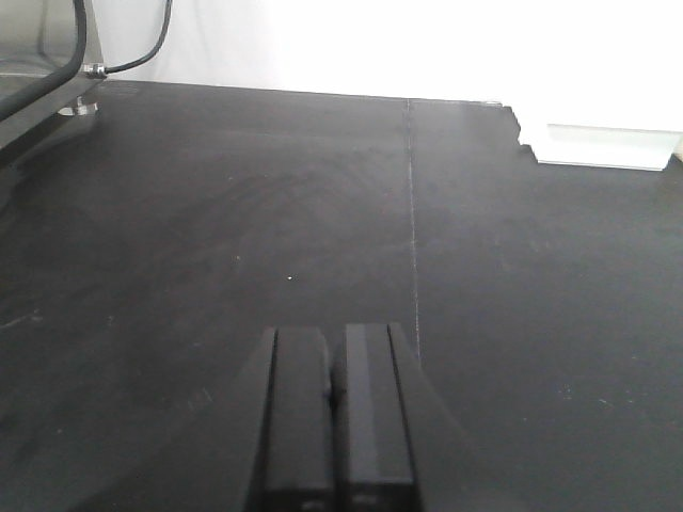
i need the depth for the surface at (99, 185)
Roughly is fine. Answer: 51 centimeters
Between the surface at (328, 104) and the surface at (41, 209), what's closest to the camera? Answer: the surface at (41, 209)
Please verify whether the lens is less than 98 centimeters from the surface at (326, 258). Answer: yes
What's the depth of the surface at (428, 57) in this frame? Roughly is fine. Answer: 73 centimeters
